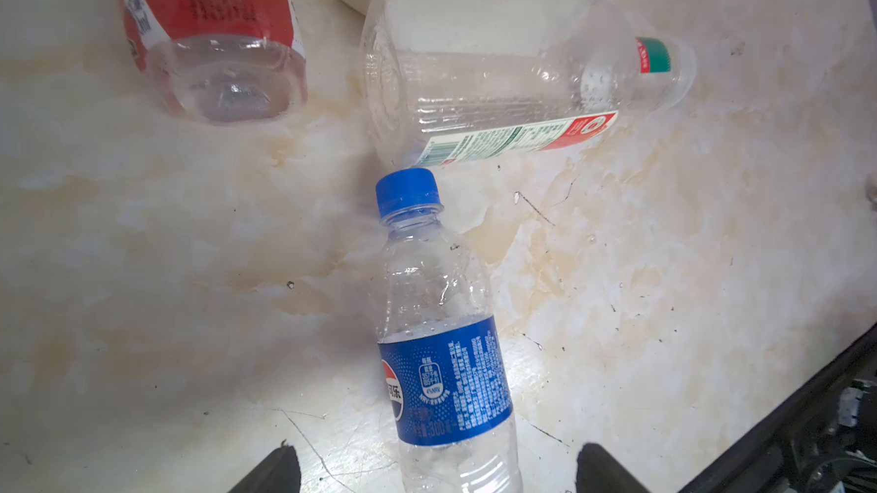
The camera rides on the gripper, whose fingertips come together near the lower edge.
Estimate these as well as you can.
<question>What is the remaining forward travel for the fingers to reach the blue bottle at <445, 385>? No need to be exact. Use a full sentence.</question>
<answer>The approach-axis offset between the TCP and the blue bottle at <445, 385> is 4 centimetres.</answer>
